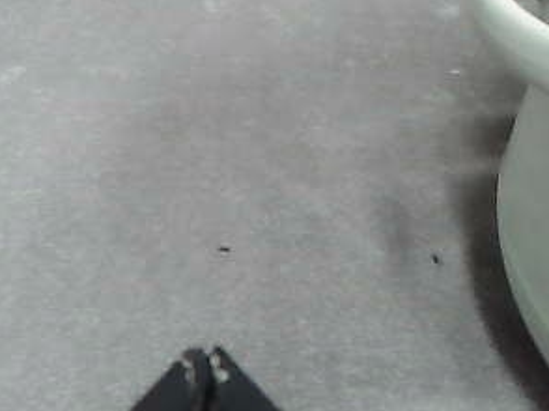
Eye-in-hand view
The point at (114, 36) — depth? 41.4 cm
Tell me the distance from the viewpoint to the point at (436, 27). 43.6 cm
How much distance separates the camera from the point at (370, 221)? 31.4 cm
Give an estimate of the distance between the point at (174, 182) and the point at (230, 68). 9.1 cm
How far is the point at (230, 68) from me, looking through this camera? 39.6 cm
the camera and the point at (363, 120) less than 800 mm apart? yes
